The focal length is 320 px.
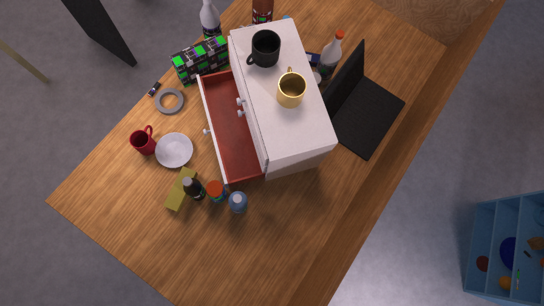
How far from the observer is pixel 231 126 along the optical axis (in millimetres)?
1287

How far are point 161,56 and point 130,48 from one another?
0.24 meters

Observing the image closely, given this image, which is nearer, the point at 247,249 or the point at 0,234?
the point at 247,249

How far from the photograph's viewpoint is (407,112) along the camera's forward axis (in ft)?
4.47

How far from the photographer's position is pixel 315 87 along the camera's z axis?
3.401ft

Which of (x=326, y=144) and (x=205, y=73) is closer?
(x=326, y=144)

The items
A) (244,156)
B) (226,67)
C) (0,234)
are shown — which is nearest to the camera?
(244,156)

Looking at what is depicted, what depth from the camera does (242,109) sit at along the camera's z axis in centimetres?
131.2

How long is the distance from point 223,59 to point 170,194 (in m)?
0.59

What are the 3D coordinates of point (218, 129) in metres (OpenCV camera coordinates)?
(-0.218, -0.097, 1.280)

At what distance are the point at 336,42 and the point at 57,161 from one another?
6.538 feet

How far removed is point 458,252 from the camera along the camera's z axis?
2.13 metres

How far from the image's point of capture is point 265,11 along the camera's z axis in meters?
1.27

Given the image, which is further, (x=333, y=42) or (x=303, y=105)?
(x=333, y=42)

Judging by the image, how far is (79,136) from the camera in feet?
7.14

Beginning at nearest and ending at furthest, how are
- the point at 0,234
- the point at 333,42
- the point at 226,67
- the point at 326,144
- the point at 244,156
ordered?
the point at 326,144, the point at 333,42, the point at 244,156, the point at 226,67, the point at 0,234

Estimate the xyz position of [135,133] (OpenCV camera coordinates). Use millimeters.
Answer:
(-507, -73, 1171)

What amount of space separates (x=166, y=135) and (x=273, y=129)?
496 mm

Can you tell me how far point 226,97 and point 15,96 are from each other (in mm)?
1865

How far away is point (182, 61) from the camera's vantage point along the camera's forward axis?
1188mm

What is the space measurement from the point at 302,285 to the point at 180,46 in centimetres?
202.4

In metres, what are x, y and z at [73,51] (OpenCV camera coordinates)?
(-1.482, -0.756, 2.358)

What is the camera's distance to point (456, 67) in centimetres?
106.7
